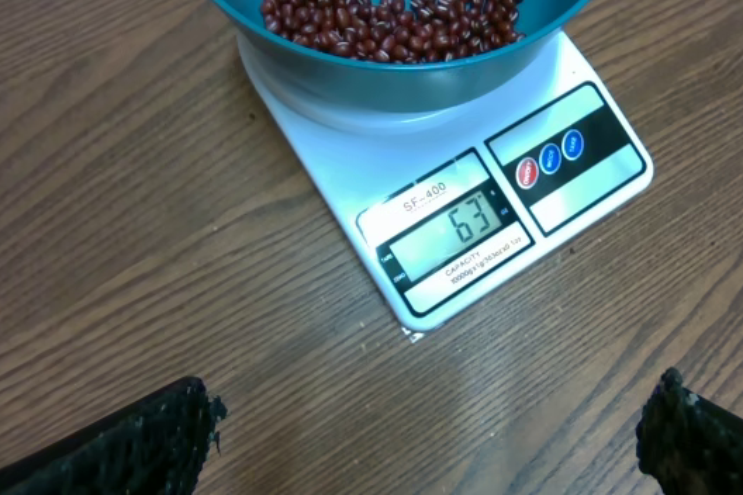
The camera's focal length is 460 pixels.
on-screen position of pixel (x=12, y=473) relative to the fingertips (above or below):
Below.
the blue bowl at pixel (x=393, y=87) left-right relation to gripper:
Left.
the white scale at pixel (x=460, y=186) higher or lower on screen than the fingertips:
Higher.
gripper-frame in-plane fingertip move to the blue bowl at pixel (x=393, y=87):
Left 1.4 centimetres, up 5.1 centimetres.
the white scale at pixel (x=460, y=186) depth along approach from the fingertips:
13.9 centimetres.
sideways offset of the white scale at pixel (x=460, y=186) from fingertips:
Right 1.2 centimetres.
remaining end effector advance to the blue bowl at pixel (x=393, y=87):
9.2 centimetres.
